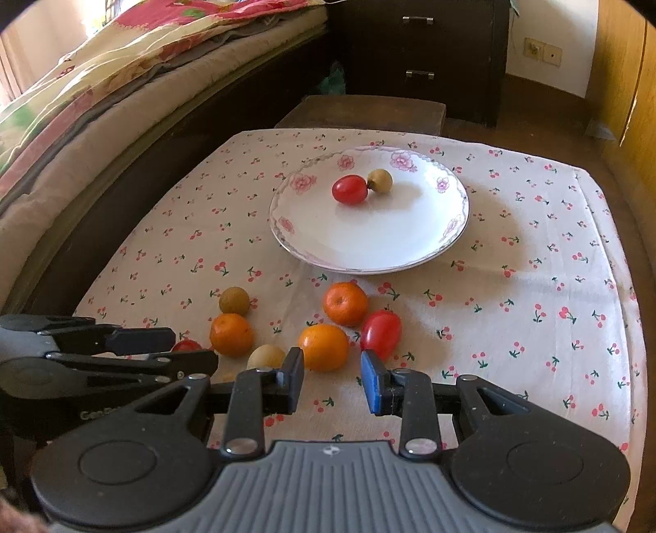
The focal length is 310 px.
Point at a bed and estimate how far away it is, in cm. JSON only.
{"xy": [103, 103], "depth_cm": 28.2}
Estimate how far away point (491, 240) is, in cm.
26.1
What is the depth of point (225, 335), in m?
0.216
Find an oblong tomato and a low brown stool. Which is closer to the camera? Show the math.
Oblong tomato: pixel (380, 334), depth ≈ 20.3 cm
Low brown stool: pixel (361, 111), depth ≈ 46.1 cm
Comparison: 20.3 < 46.1
Closer to the camera: oblong tomato
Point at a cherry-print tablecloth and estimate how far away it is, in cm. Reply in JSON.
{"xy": [513, 328], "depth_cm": 20.9}
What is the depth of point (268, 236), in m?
0.303
